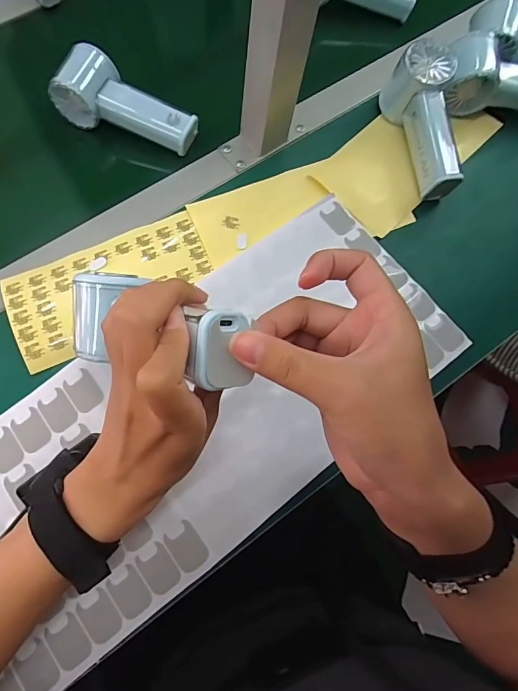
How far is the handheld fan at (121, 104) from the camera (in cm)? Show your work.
Opposite edges: (60, 68), (185, 155)
Physical size ≈ 16.3 cm
Size in pixels = sqrt((185 - 60)^2 + (155 - 68)^2) = 152 px
Focal length ≈ 390 px
Distance from the camera = focal length * physical size / size in pixels = 390 * 16.3 / 152 = 41.8 cm
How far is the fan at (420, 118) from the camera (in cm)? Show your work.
Opposite edges: (417, 39), (424, 200)
Physical size ≈ 16.8 cm
Size in pixels = sqrt((424 - 417)^2 + (200 - 39)^2) = 161 px
Distance from the camera = focal length * physical size / size in pixels = 390 * 16.8 / 161 = 40.7 cm
